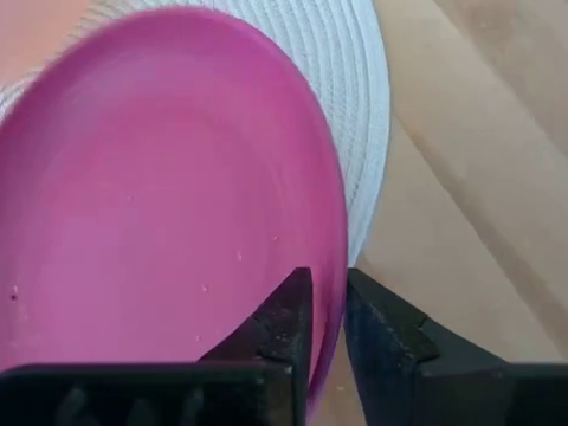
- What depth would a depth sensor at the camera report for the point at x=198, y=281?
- About 14.9cm.
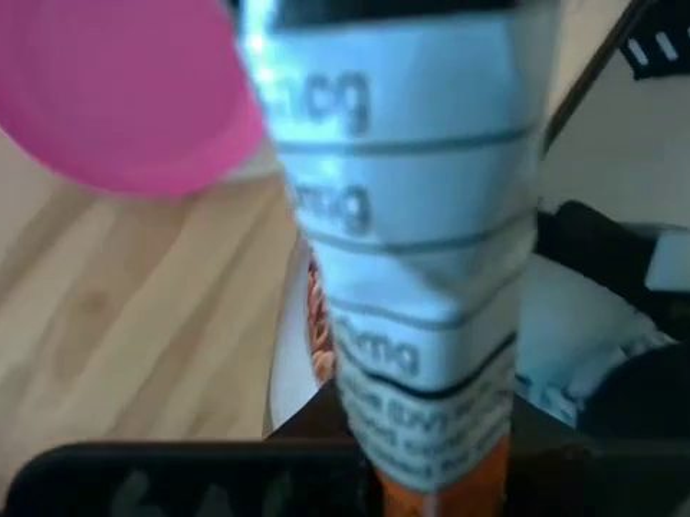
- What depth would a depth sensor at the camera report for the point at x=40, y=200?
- About 33.6cm.
